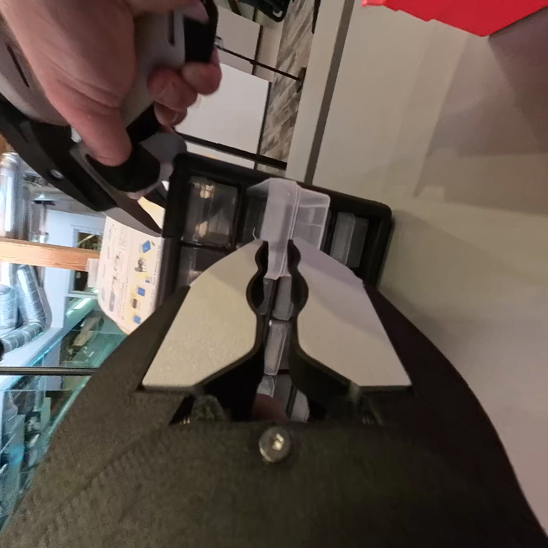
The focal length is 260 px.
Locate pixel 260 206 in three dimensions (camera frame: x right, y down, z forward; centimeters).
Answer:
(-1.1, -6.0, 22.6)

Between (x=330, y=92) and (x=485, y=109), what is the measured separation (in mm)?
336

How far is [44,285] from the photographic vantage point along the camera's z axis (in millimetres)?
3558

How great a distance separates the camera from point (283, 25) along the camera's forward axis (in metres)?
3.883

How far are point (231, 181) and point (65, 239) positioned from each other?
14.287ft

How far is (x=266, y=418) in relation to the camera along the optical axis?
0.170 metres

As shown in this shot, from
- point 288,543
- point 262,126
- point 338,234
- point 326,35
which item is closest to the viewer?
point 288,543

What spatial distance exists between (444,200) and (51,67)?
261 mm

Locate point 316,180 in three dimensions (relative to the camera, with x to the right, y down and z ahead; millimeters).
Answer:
(77, -168, 457)

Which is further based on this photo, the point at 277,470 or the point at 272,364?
the point at 272,364

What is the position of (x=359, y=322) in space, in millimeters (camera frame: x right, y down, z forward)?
(26, 15, 80)

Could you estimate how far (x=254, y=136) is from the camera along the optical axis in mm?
4375

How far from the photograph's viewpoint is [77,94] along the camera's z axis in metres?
0.120

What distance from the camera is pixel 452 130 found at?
213 mm

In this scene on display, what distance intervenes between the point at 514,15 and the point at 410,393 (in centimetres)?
26.2

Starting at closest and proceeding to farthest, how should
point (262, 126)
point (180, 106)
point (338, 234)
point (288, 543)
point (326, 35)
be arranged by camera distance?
1. point (288, 543)
2. point (180, 106)
3. point (338, 234)
4. point (326, 35)
5. point (262, 126)

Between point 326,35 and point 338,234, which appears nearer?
point 338,234

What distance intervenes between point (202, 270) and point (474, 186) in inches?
8.88

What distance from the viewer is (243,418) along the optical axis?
0.147 m

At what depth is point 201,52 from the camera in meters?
0.144

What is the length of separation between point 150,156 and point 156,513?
0.607 ft

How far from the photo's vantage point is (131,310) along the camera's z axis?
0.498m

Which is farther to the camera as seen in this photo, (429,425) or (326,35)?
(326,35)
